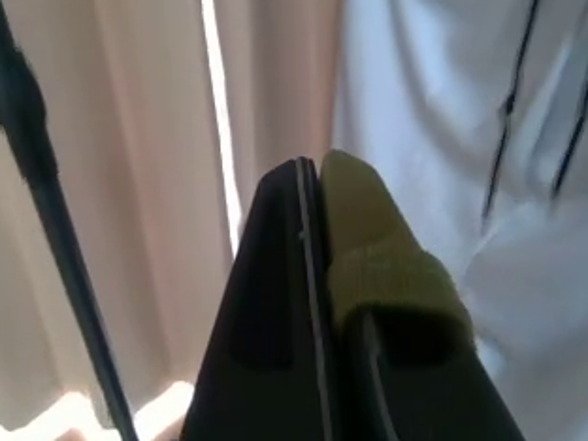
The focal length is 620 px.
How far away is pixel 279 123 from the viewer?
701mm

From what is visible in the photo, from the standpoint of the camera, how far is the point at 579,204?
1.271ft

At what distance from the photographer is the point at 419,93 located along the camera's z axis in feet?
1.707

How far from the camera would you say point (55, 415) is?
3.484 feet

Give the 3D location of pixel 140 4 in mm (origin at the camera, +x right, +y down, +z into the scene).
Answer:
(-152, -213, 601)

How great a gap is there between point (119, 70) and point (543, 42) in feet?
1.492

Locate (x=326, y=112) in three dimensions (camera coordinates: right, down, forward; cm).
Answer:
(3.9, -12.9, 73.2)

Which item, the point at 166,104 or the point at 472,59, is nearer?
the point at 472,59

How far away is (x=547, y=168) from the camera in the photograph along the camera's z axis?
0.407m

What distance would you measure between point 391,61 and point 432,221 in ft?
0.479

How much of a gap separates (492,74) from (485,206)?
0.101 meters

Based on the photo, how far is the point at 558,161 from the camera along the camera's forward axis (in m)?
0.393

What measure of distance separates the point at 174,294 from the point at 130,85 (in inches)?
14.22

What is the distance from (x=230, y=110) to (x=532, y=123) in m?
0.354

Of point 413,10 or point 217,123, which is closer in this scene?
point 413,10

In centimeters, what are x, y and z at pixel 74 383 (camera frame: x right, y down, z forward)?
(-37.1, 27.5, 103.6)

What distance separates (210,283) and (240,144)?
0.861 ft

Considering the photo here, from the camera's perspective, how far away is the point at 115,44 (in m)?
0.648

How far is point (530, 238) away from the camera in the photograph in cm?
43.6

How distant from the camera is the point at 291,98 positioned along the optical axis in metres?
0.692
